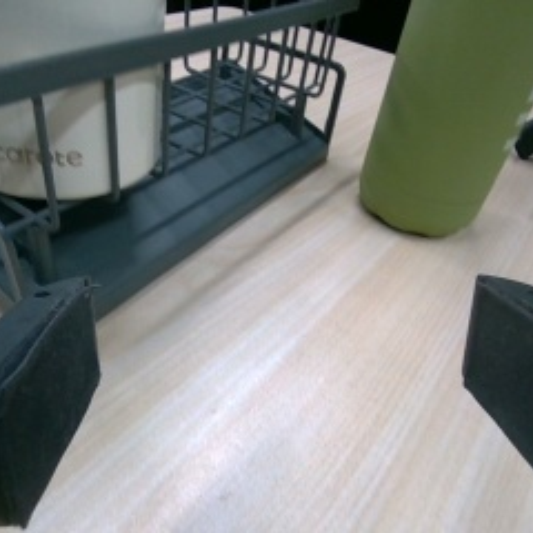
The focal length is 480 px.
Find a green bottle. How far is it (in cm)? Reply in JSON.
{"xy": [478, 52], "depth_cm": 20.2}
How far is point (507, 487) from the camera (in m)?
0.161
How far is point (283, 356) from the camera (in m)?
0.193
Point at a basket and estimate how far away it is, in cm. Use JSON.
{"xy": [29, 247], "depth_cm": 17.2}
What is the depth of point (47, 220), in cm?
16.6
